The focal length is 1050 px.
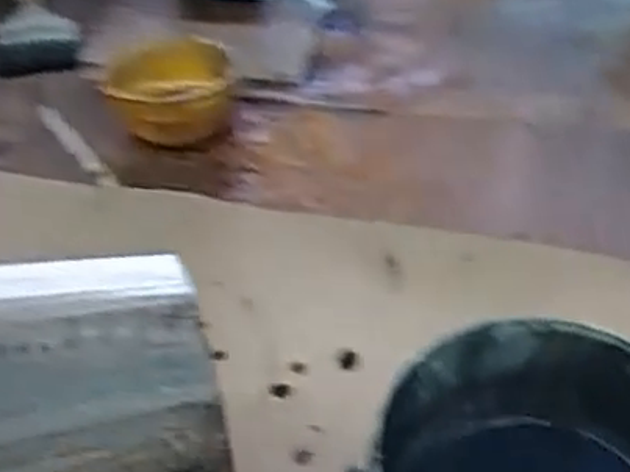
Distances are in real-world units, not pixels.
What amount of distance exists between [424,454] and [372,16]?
636mm

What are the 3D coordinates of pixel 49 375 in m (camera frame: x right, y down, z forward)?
(-0.120, 0.063, 0.495)

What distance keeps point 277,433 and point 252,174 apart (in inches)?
11.06

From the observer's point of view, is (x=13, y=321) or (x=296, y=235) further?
(x=296, y=235)

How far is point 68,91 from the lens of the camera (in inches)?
38.62

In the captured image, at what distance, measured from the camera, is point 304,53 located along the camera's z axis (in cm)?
105.4

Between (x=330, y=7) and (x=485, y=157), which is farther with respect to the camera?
(x=330, y=7)

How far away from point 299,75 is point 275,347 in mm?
344

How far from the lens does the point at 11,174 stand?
36.13 inches

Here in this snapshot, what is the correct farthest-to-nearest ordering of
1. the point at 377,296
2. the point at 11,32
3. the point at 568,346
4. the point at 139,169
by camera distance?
the point at 11,32
the point at 139,169
the point at 377,296
the point at 568,346

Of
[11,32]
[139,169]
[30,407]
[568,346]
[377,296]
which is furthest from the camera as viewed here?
[11,32]

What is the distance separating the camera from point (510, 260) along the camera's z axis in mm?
831

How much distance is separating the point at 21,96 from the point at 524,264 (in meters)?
0.491

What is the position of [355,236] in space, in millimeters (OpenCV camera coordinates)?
(33, 1, 848)

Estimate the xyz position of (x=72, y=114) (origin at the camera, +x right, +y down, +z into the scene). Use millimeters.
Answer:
(-216, -109, 968)

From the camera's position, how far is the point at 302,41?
1064 millimetres

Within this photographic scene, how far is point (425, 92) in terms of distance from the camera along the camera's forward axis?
1010mm

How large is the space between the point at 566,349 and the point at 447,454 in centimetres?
9.4

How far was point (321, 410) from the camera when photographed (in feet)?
2.439

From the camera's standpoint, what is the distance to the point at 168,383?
1.668 ft

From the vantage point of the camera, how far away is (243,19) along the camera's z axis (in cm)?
110.3

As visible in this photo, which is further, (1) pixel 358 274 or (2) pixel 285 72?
(2) pixel 285 72

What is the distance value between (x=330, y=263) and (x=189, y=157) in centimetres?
18.3
